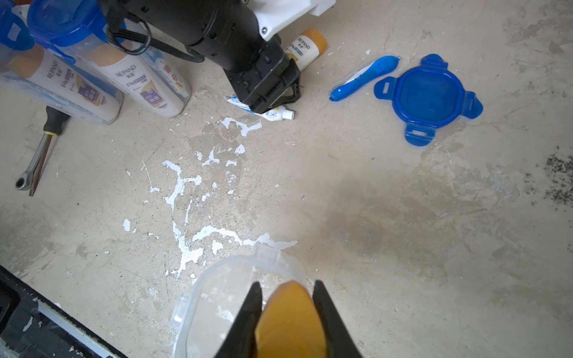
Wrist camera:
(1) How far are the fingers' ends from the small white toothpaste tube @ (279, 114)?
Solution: I estimate 238 millimetres.
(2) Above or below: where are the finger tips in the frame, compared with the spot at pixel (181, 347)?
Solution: In the frame, the finger tips are above the spot at pixel (181, 347).
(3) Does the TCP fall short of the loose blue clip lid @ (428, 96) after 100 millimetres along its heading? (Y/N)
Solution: Y
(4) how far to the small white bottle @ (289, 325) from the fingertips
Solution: The small white bottle @ (289, 325) is 27 millimetres away.
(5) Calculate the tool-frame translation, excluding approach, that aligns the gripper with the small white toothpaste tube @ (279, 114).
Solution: In gripper coordinates, pointing the fingers straight at the small white toothpaste tube @ (279, 114) calls for a shift of 10 millimetres to the left and 35 millimetres up.
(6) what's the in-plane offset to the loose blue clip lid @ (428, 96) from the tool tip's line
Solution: Move 186 millimetres to the right and 59 millimetres up.
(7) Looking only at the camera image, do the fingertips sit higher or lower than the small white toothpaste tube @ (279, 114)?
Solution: The fingertips are lower in the camera image.
